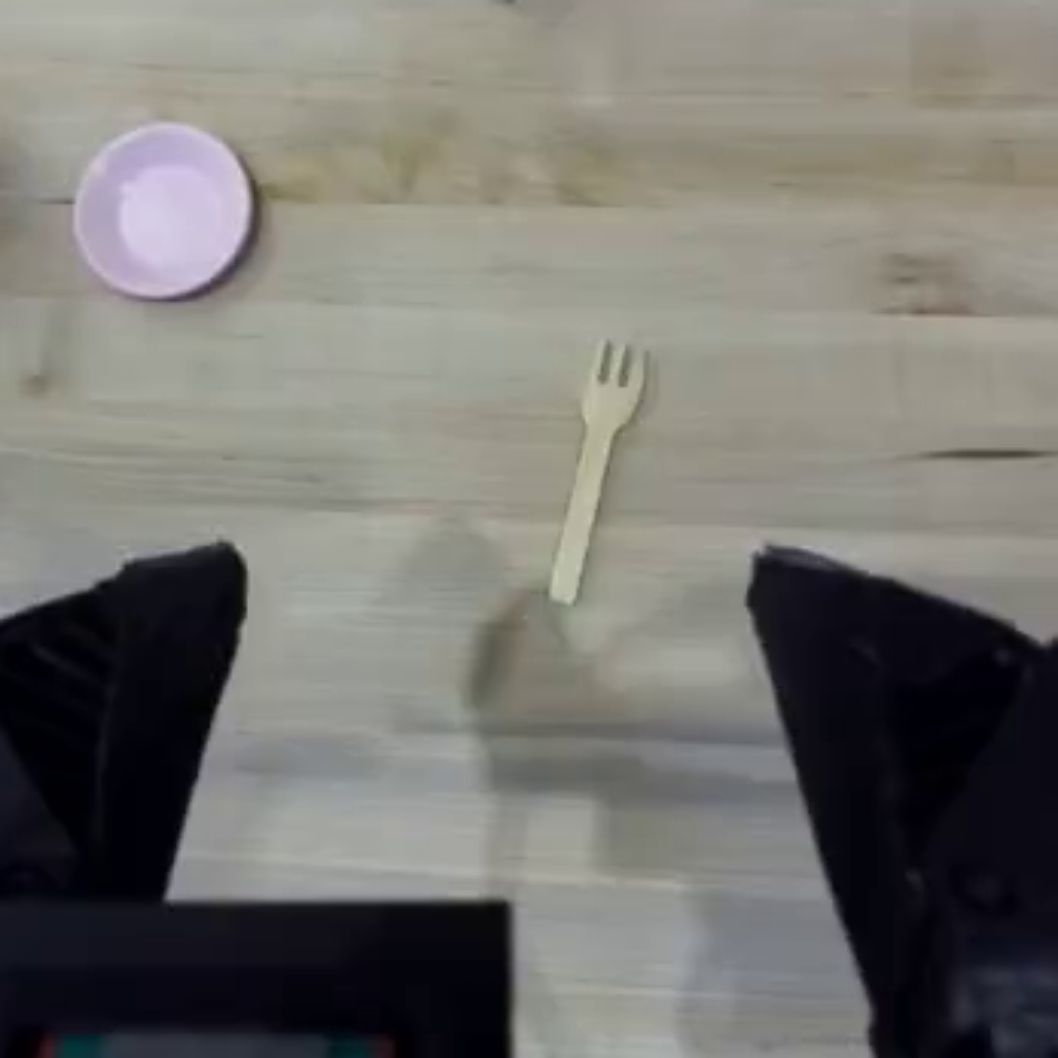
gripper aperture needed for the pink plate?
About 78 mm

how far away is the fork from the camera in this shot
About 467 mm

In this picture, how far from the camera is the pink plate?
About 493 mm

